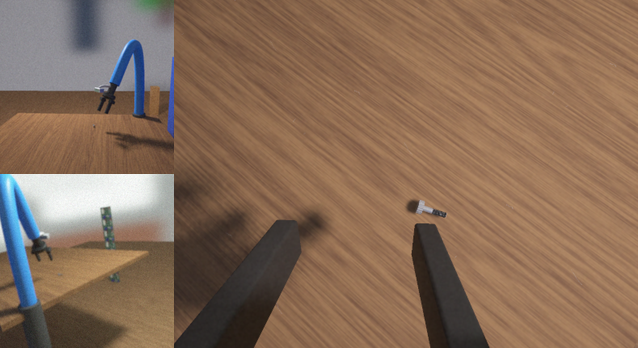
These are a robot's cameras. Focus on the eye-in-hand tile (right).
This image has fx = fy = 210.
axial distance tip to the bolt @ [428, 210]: 9.0 centimetres
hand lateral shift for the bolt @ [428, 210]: right: 6.1 centimetres
